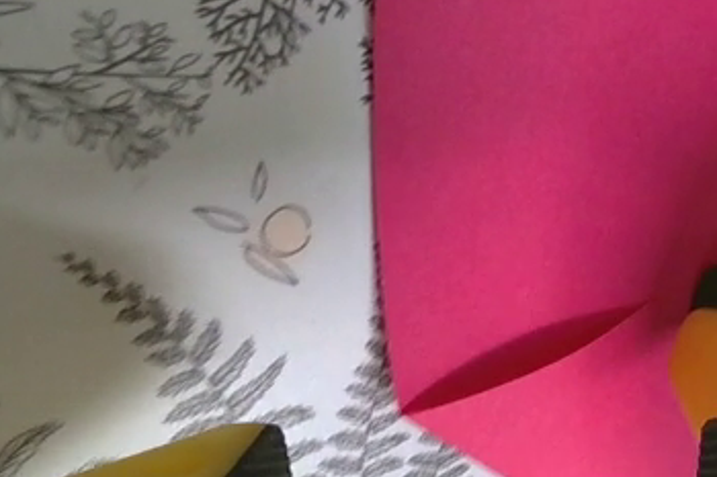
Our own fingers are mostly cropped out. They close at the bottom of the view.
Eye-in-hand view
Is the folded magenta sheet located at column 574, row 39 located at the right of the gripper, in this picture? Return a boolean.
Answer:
true
